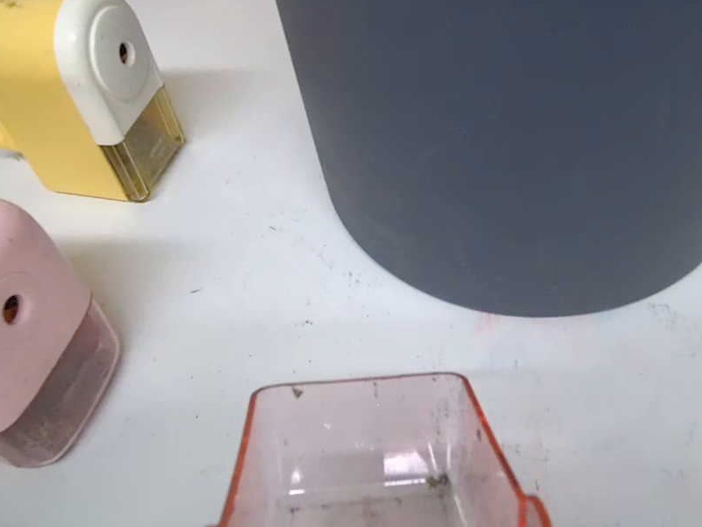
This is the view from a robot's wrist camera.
<question>What distance separates pixel column 634, row 67 from the camera? Write numbers in words.</question>
<answer>One hundred thirty-nine millimetres.</answer>
<question>How far from pixel column 22, row 83 is the bin located at column 521, row 73? Write numbers in words.</question>
<answer>Two hundred eight millimetres.</answer>
<question>please estimate depth for the bin located at column 521, row 73
Write numbers in words.</question>
<answer>One hundred forty-four millimetres.</answer>
<question>What's the z-distance of pixel column 697, row 489 from the camera? Write numbers in words.</question>
<answer>One hundred seventy-seven millimetres.</answer>
<question>how far is pixel column 85, row 462 from pixel column 634, row 67 in real life
Write numbers in words.</question>
<answer>Two hundred eight millimetres.</answer>
<question>How far is it from pixel column 645, row 509 over to pixel column 30, row 462? Write numbers in words.</question>
<answer>Two hundred two millimetres.</answer>
<question>Between pixel column 697, row 489 and pixel column 671, row 420, what's the distance? Write numbers in words.</question>
<answer>Twenty-two millimetres.</answer>
<question>What's the z-distance of pixel column 85, row 462 from the camera? Write numbers in words.</question>
<answer>Two hundred twelve millimetres.</answer>
